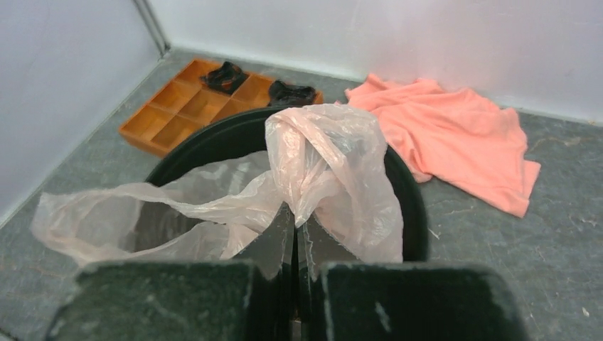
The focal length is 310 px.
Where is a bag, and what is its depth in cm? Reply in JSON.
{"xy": [313, 172], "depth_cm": 12.4}
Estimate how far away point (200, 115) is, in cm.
69.0
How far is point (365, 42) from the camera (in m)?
0.668
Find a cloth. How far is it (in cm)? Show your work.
Location: (457, 138)
Edge pixels: (349, 102), (539, 168)
Size in the image = √((539 − 349)² + (168 − 102)²) = 201 px
Real size ≈ 36.6 cm
Depth = focal length × real size ÷ size in the image = 310 × 36.6 ÷ 201 = 56.4 cm
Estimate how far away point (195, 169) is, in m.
0.293
